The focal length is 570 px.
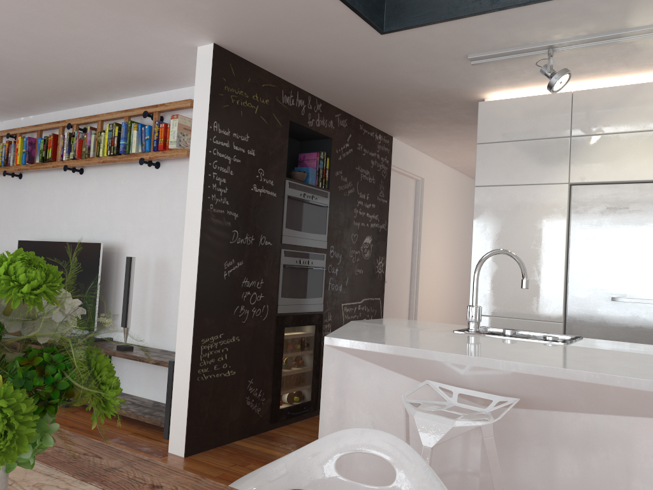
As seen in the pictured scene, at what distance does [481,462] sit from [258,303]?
6.87 feet

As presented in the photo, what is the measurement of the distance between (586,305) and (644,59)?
152 centimetres

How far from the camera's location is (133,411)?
3.97 metres

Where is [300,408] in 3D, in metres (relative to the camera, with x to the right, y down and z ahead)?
(-0.20, 1.24, 4.29)

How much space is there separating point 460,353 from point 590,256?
1.97 m

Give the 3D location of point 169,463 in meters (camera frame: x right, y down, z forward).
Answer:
(-0.90, 1.25, 3.24)

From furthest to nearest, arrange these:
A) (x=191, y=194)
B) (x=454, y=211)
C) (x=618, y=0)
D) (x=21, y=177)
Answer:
(x=454, y=211) > (x=21, y=177) > (x=191, y=194) > (x=618, y=0)

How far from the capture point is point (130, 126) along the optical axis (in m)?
4.44

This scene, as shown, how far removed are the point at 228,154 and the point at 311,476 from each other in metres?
2.45

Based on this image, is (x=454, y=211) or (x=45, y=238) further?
(x=454, y=211)

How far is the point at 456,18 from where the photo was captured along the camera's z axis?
294cm

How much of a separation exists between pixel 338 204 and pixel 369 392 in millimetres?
2591

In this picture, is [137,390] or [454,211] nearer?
[137,390]

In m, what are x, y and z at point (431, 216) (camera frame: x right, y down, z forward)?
(1.19, -0.32, 6.39)

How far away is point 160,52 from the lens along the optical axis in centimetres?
368

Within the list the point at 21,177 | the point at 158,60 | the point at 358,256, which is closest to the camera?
the point at 158,60

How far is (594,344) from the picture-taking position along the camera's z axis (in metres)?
2.42

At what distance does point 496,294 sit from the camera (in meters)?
3.93

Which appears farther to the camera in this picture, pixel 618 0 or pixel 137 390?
pixel 137 390

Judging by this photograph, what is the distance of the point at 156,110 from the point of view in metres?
4.32

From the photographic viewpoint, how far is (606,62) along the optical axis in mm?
3404

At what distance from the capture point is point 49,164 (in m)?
5.06

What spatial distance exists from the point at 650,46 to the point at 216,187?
8.60 ft
